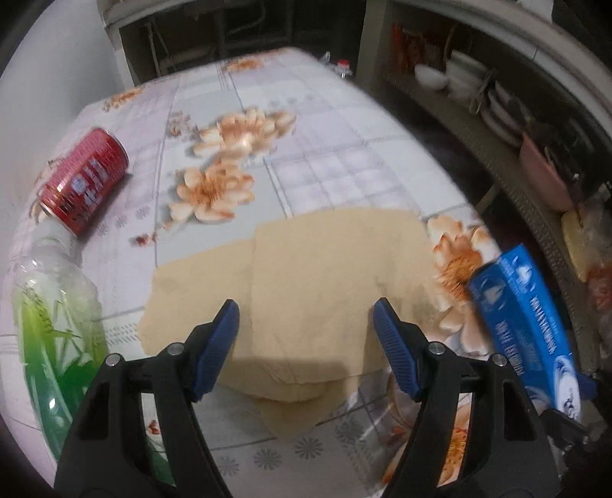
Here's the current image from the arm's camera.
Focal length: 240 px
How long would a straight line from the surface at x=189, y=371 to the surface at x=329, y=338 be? Around 7.3 centimeters.
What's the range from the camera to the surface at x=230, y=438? I'd estimate 9.1 centimeters.
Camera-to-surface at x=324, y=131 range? About 22.0 centimeters from the camera.
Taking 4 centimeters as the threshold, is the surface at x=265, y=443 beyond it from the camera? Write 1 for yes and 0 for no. 1
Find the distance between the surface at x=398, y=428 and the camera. It's roughly 9.7 centimeters from the lens.
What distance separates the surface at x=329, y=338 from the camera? I'd estimate 11.5 centimeters.
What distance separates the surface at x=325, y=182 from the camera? Close to 18.3 centimeters.
